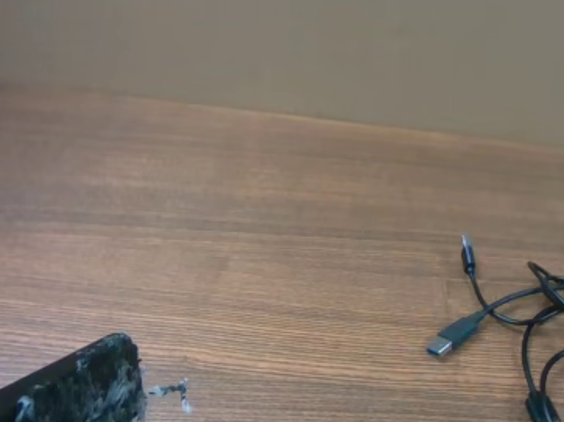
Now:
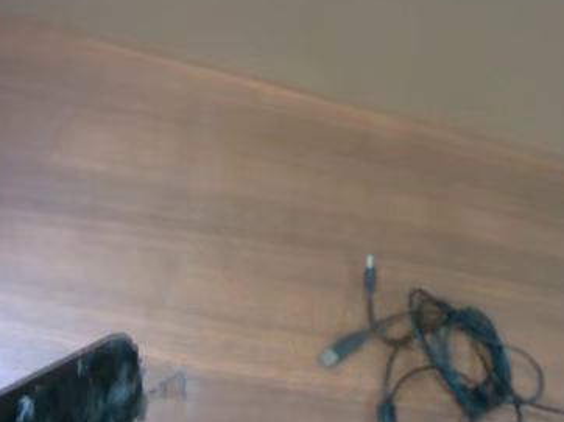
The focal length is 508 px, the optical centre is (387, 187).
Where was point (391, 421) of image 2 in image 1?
[553, 417]
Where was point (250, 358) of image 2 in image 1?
[331, 354]
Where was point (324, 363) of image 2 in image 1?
[435, 353]
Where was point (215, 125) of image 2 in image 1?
[259, 148]
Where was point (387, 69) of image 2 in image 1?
[434, 78]
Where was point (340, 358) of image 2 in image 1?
[455, 347]
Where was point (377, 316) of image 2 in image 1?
[490, 301]
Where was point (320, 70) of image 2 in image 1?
[364, 93]
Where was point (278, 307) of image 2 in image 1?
[358, 298]
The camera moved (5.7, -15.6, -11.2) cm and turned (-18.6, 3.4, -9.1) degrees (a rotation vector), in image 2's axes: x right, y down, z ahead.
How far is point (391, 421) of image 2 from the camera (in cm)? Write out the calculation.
Match in image 1: (553, 417)
Lens distortion: small
Without the rotation = (553, 417) rotated by (18.6, -3.4, 9.1) degrees = (485, 255)
Shift in y = 255 - 421 = -166 px
Pixels from centre = 255 - 187 = 68 px
Depth = (focal length · move down - pixels from centre · move ahead) / shift = (508 · (-15.6) - 68 · (-11.2)) / (-166) = (-7924.8 - (-761.6)) / (-166) = -7163.2 / (-166) = 43.2 cm
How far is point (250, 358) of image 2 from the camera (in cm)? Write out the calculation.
Match in image 1: (331, 354)
Lens distortion: small
Without the rotation = (331, 354) rotated by (18.6, -3.4, 9.1) degrees = (292, 172)
Shift in y = 172 - 358 = -186 px
Pixels from centre = 172 - 187 = -15 px
Depth = (focal length · move down - pixels from centre · move ahead) / shift = (508 · (-15.6) - (-15) · (-11.2)) / (-186) = (-7924.8 - 168) / (-186) = -8092.8 / (-186) = 43.5 cm
